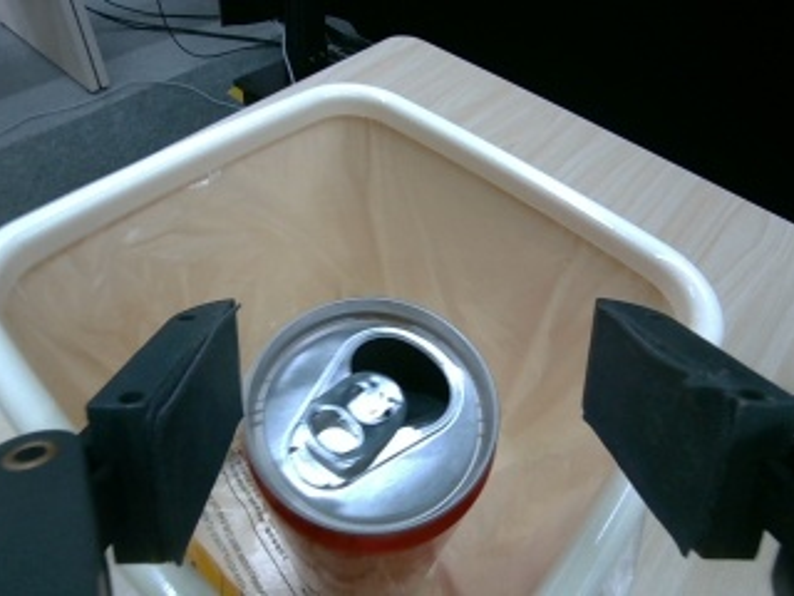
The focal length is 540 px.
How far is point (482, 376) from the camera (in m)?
0.119
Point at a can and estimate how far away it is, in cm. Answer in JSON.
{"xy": [373, 401], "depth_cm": 11.4}
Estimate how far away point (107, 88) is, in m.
1.518
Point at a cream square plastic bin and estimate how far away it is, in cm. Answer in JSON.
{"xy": [333, 199], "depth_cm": 22.8}
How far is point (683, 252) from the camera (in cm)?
37.4
